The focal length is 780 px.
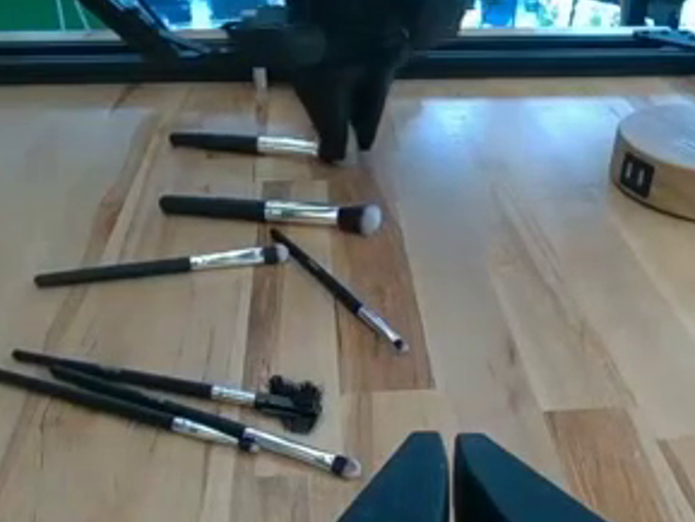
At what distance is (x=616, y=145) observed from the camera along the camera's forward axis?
1.762ft

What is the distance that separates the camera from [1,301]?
417 mm

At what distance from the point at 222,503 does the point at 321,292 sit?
15.4cm

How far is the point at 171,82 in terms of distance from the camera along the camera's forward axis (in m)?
0.729

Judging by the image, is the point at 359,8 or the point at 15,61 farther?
the point at 15,61

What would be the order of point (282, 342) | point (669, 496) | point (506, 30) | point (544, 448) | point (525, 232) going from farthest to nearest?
point (506, 30) → point (525, 232) → point (282, 342) → point (544, 448) → point (669, 496)

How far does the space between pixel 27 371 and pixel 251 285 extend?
12.2cm

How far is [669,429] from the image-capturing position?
325 mm

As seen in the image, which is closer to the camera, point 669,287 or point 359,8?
point 669,287

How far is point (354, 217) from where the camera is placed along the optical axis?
0.482 metres

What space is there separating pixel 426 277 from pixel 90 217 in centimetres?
21.9

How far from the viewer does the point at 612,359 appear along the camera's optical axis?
0.370m

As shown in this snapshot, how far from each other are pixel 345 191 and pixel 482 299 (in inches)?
6.04

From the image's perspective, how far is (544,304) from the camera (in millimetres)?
413

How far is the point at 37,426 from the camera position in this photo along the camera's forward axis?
333 millimetres

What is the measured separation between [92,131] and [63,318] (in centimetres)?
26.6

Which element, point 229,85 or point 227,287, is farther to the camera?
point 229,85

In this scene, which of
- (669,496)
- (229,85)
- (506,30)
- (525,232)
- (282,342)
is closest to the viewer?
(669,496)

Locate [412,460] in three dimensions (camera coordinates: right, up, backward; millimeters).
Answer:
(8, -24, -92)

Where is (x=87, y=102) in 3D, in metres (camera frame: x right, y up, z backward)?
(-0.221, 0.134, -0.690)

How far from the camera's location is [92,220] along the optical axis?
19.64 inches

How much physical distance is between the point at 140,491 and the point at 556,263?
0.265 metres

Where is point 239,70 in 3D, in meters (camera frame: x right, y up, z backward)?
(-0.098, 0.172, -0.736)
